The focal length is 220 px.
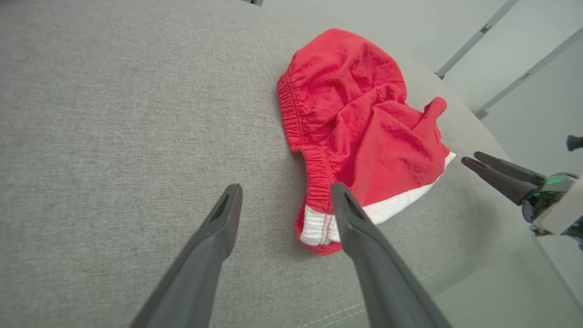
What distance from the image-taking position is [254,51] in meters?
0.267

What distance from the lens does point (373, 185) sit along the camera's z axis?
0.204 m

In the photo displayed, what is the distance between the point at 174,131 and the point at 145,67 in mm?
73

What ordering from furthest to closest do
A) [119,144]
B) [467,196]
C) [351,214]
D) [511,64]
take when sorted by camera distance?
1. [511,64]
2. [467,196]
3. [119,144]
4. [351,214]

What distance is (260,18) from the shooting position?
33.4cm

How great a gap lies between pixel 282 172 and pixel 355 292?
0.374 feet

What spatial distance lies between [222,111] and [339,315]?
0.191 metres

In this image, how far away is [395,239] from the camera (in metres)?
0.221

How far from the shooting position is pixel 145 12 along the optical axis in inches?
9.17

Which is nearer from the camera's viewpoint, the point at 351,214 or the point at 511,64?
the point at 351,214

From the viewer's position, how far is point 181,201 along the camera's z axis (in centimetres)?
15.3

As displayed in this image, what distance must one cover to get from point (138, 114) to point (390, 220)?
0.244 meters

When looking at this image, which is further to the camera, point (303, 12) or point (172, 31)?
point (303, 12)

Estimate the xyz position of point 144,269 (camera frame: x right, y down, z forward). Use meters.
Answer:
(-0.086, 0.056, 0.129)

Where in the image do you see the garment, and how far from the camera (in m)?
(355, 123), 0.225 m

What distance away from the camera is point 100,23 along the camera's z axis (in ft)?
0.653

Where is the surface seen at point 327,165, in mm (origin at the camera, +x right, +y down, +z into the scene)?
(26, -7, 162)

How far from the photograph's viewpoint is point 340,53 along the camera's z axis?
0.249 m
